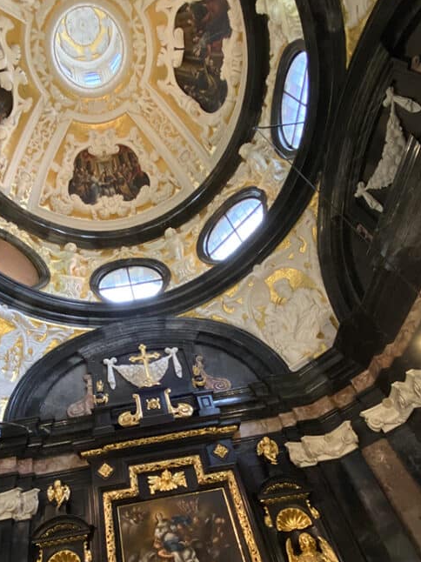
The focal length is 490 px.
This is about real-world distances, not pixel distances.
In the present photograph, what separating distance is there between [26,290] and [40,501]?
5293mm

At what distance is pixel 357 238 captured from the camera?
10.3m

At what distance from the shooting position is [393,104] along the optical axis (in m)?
8.76

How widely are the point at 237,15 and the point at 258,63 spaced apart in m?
1.39

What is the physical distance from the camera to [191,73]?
1457 centimetres

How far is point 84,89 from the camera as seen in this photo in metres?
15.1

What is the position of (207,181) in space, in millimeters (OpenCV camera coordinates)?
(-165, -2678, 14255)

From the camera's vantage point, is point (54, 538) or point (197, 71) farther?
point (197, 71)

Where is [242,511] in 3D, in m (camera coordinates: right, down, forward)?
(0.60, 4.40, 9.01)

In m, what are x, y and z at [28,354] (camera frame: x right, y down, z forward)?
(-4.58, 1.85, 11.73)

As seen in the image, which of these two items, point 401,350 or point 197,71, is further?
point 197,71

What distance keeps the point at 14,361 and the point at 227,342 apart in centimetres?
538

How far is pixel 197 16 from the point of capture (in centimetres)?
1391

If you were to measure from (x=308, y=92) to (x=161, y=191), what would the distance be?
5560 millimetres

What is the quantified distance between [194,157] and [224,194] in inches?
62.0

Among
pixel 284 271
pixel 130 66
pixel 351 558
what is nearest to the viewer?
pixel 351 558

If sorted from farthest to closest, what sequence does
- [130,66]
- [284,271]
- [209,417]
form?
[130,66], [284,271], [209,417]

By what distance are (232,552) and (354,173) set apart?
24.1 feet

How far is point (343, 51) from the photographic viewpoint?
9.63 m

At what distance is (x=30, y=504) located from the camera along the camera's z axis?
892cm

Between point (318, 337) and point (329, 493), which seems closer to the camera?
point (329, 493)

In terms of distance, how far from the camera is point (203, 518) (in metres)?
8.94

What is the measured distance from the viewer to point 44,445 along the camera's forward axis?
10.1m
